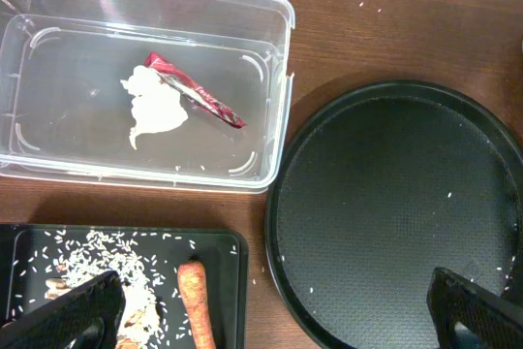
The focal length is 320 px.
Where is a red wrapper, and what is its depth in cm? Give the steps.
Pixel: (175, 78)
Edge pixels: (148, 58), (241, 127)
Apparent span = sqrt((241 - 148)^2 + (127 - 58)^2) = 116 px
True span ≈ 13.0 cm
Distance = focal length * true span / apparent span = 320 * 13.0 / 116 = 35.9 cm
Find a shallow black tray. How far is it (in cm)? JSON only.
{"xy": [10, 242], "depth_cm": 33.8}
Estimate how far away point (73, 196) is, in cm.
35.9
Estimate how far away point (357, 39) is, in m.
0.422
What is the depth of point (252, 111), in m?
0.390
